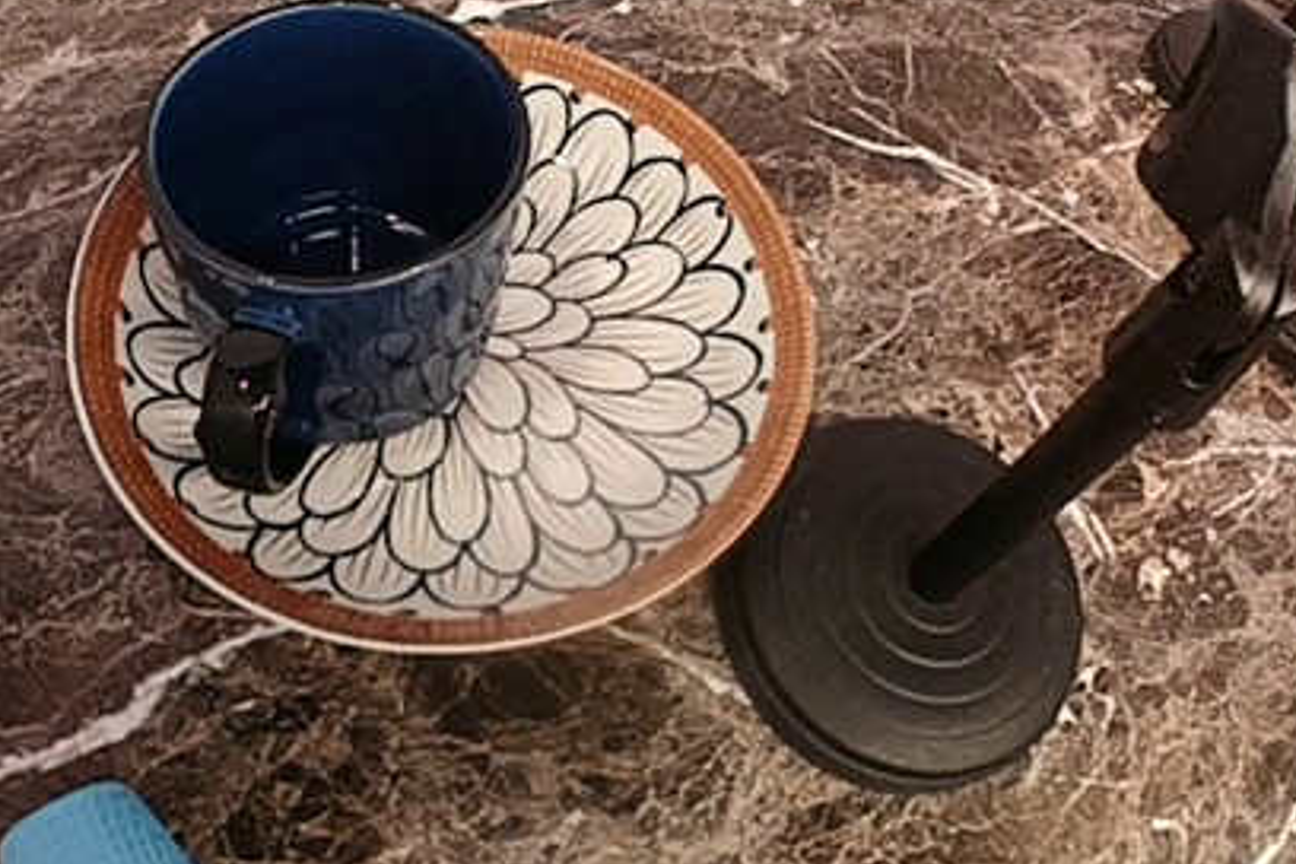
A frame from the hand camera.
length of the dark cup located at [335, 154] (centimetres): 11.1
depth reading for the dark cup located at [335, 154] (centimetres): 28.2
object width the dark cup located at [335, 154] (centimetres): 7.5
